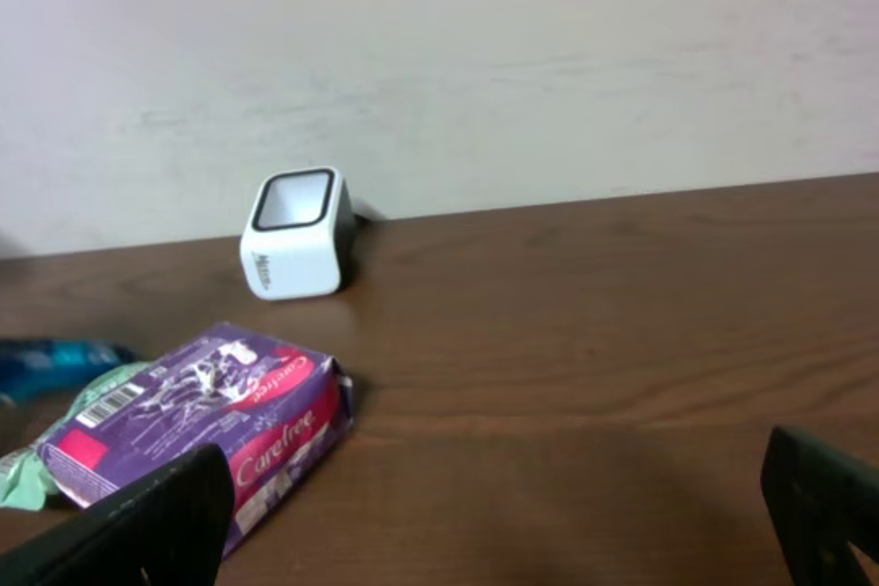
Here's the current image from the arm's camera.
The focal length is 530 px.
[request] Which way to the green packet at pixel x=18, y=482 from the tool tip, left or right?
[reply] Left.
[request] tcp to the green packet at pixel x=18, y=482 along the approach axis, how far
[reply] 157 mm.
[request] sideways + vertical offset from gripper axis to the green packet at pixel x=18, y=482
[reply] 272 mm left, 157 mm down.
